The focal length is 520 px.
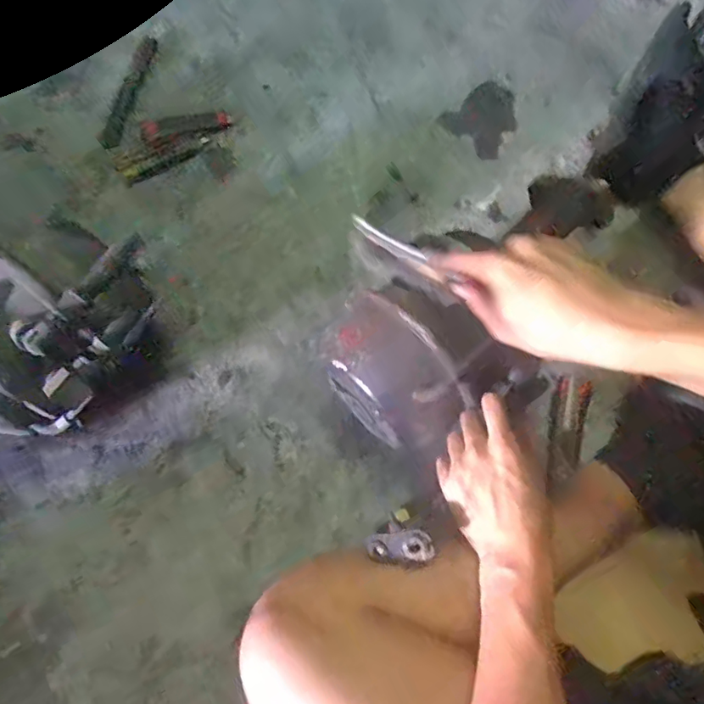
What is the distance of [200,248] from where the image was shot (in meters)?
0.73

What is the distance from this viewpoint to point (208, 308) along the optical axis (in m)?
0.69

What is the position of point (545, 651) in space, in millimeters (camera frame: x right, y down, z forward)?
(140, 216, 371)

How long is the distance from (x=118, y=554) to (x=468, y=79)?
2.883ft

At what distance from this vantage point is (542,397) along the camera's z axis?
0.63 m

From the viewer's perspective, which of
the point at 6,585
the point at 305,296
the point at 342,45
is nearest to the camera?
the point at 6,585

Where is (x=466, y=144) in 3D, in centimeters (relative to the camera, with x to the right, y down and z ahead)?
(17.7, -32.0, 79.6)

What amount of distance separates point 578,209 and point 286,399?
41.6 centimetres

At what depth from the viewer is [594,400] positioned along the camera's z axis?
23.72 inches

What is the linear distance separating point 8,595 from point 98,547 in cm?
10.2

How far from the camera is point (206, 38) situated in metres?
0.89

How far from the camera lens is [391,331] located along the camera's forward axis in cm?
48.6

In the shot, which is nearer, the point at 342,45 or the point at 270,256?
the point at 270,256

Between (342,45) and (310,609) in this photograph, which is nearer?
(310,609)

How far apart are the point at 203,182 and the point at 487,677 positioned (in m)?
0.71

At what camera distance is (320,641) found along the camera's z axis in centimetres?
40.4

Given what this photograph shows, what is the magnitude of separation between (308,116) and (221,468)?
55.6 cm

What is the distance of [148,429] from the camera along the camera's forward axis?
23.92 inches

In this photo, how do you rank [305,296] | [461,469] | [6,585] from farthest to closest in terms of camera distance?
[305,296] > [6,585] > [461,469]

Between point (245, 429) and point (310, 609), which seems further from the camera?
point (245, 429)

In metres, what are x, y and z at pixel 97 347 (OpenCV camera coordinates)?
(-0.245, -0.004, 0.495)

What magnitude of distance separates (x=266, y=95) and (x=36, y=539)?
0.71 metres

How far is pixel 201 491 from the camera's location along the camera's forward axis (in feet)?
1.94
